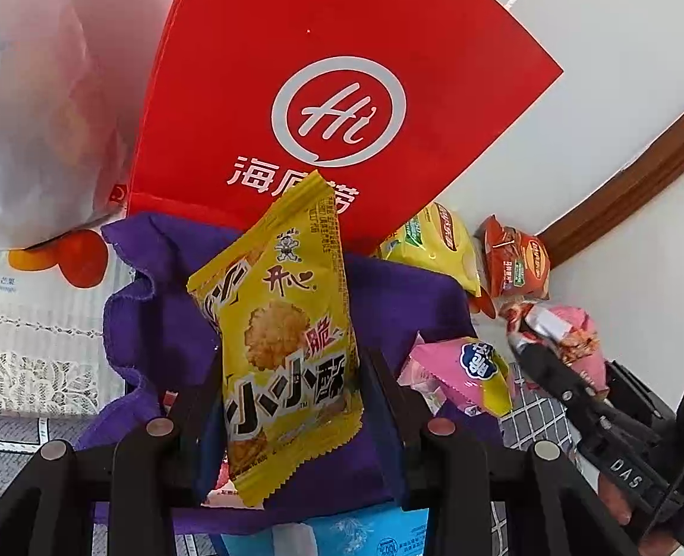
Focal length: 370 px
Estimate the distance from the camera to the pink-yellow packet located at column 466, row 368.
0.291 m
What is the true 3D distance from the red paper bag located at column 340, row 48 to the spot at column 432, row 382?
0.275 m
How far from the camera would you say the yellow snack packet located at column 284, row 333 is?
0.094 m
Compute the depth of the red paper bag located at column 340, row 48 in camera coordinates.
0.166 m
How much further from the camera does the spot at column 432, row 382 appear to be than the spot at column 410, row 72?
0.133 m
Quick one: the spot at column 110, row 369 or the spot at column 596, row 292, which is farther out from the camera?
the spot at column 596, row 292
Are the camera and the spot at column 211, row 301 separated by more than 0.25 m?
nope
